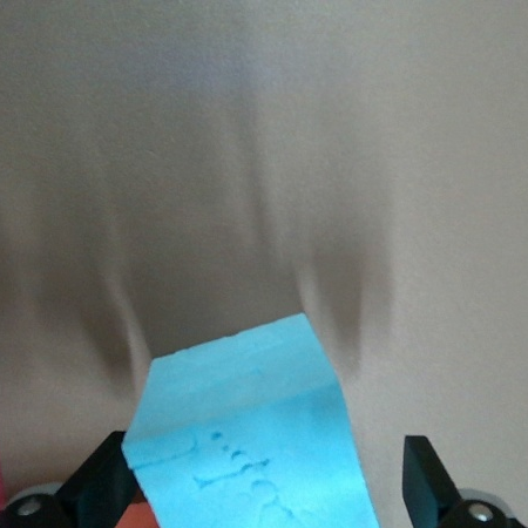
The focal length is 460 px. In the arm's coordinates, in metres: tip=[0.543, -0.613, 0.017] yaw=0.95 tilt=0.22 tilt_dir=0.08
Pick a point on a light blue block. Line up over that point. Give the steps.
Light blue block: pixel (250, 459)
Going straight down, the gripper lands at: (270, 458)
Offset right in the picture ≈ -0.007 m
Offset up in the picture ≈ 0.027 m
Picture right, in the arm's axes = (cos(yaw), sin(yaw)) = (cos(0.95), sin(0.95)) = (0.582, 0.813)
Picture up, in the arm's axes = (-sin(yaw), cos(yaw)) = (-0.813, 0.582)
Move = offset right × picture right + offset up × picture up = -0.007 × (0.582, 0.813) + 0.027 × (-0.813, 0.582) = (-0.026, 0.010) m
New position = tip + move = (0.543, -0.613) + (-0.026, 0.010) = (0.517, -0.603) m
Distance to move = √((-0.026)² + 0.010²) = 0.028 m
Lined up to begin with (within 0.02 m)? 0.028 ≥ 0.02, so no
